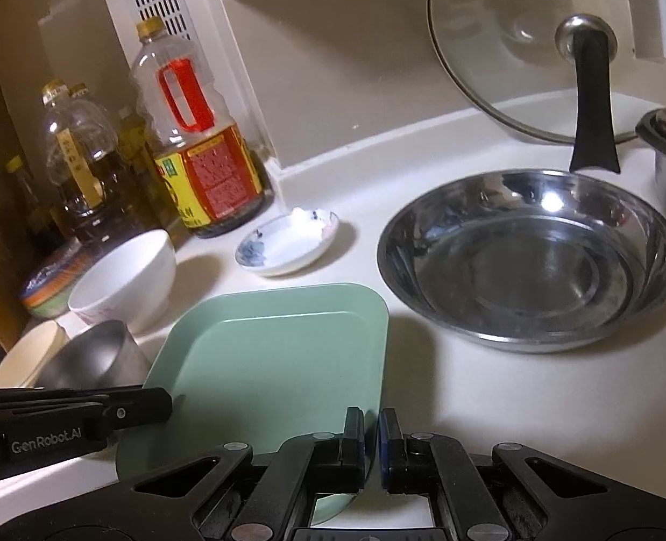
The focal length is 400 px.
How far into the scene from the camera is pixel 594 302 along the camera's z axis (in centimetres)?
19.6

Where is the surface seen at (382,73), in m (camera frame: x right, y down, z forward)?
(0.048, -0.216, 0.396)

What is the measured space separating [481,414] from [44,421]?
212 mm

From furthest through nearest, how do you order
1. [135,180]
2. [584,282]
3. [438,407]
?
[135,180] → [584,282] → [438,407]

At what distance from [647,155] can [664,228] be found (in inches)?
9.98

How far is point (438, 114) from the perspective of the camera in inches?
16.98

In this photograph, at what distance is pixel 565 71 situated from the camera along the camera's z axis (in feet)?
1.423

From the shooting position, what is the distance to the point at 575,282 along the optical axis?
0.712 ft

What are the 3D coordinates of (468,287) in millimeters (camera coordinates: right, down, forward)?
(88, 10, 249)

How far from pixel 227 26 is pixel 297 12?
0.071 meters

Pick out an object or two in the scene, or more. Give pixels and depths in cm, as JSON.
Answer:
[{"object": "wide steel basin", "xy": [529, 255], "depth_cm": 25.2}, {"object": "green square plate", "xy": [273, 358], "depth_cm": 18.8}]

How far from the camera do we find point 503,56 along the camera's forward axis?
0.410 m

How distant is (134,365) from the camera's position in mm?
261

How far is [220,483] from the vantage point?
68 mm

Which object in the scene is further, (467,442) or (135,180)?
(135,180)

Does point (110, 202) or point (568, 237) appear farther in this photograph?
point (110, 202)

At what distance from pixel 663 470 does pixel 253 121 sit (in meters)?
0.505

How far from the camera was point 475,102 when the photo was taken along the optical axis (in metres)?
0.418
